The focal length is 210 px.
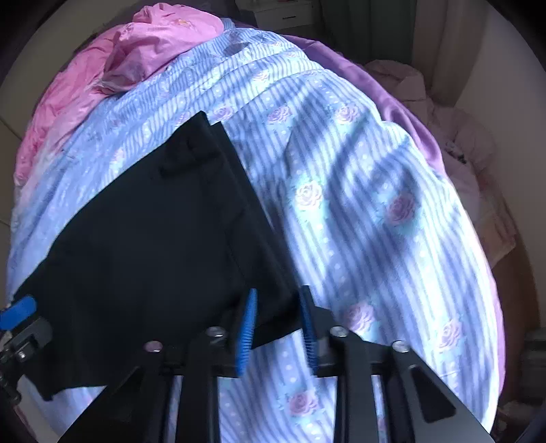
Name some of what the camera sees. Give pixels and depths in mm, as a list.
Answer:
- purple cloth (392,102): 168 mm
- pants (153,222): 156 mm

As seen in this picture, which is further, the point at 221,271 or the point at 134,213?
the point at 134,213

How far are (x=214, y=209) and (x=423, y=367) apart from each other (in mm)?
153

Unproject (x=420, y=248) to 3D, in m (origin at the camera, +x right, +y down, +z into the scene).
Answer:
(0.083, 0.008, 0.099)

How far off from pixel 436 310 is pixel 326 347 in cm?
7.6

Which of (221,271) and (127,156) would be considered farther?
(127,156)

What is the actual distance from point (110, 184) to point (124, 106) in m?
0.192

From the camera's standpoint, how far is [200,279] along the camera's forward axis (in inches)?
5.27

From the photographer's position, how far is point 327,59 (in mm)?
228

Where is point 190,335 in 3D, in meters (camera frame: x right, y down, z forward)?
(-0.058, 0.070, 0.123)

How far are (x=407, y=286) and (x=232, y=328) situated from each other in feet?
0.308

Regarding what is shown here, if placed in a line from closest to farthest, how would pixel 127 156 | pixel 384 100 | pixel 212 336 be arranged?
1. pixel 212 336
2. pixel 384 100
3. pixel 127 156

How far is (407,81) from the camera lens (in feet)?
1.935

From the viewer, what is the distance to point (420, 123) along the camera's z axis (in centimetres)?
17.1

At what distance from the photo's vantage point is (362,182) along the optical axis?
125mm

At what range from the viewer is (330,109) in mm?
141

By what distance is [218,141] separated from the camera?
0.535 feet

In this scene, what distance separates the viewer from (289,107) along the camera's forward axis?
0.160 m
